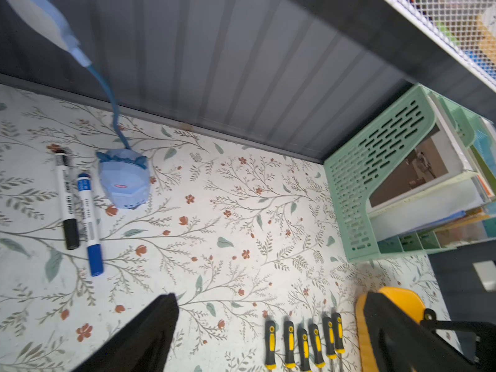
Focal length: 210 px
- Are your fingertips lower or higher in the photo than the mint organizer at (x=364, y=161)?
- Lower
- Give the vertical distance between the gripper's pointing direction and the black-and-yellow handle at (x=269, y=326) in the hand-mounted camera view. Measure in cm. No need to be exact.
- Down: 26 centimetres
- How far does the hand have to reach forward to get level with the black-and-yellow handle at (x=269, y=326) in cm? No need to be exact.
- 15 centimetres
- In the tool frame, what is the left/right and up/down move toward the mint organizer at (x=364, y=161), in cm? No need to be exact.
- Right: 22 centimetres, then down: 8 centimetres
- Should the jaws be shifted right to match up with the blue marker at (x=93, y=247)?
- No
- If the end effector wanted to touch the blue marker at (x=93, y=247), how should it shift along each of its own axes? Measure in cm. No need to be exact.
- Left: 24 centimetres, then down: 11 centimetres, then forward: 15 centimetres
